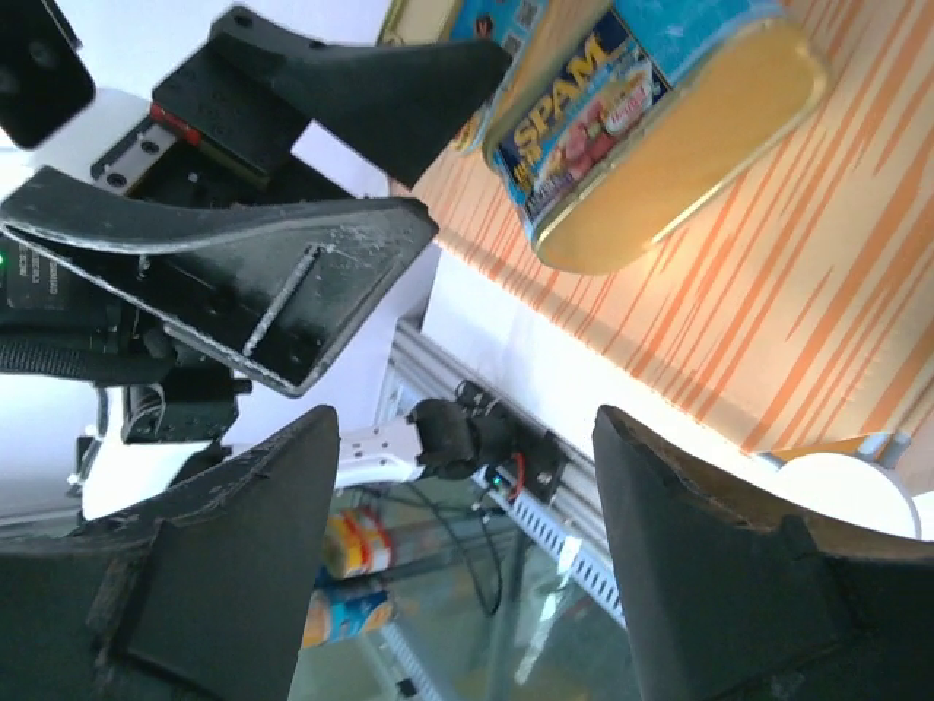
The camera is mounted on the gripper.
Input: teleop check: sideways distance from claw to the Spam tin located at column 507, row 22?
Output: Right by 1.9 centimeters.
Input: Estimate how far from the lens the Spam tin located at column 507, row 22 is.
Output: 25.9 centimeters.
